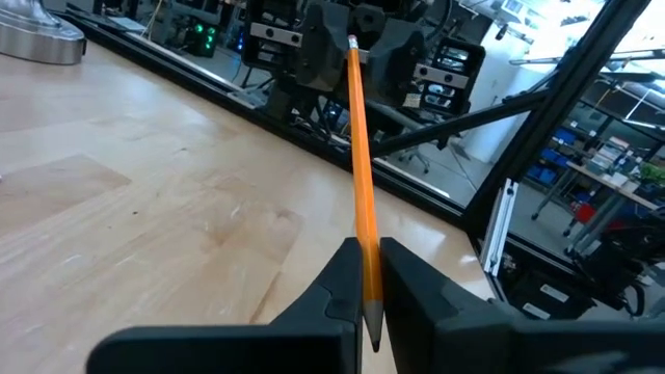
depth to point [491, 234] ... 0.462 metres
nearest pick (point [357, 294], point [284, 301]) ... Point [357, 294]
camera range to point [320, 308] ... 0.063 metres
shallower of point [450, 254] and point [137, 71] ... Point [450, 254]
camera-to-point [365, 260] distance ... 0.097 metres
line length point [491, 234] to point [320, 308] ... 0.457 metres
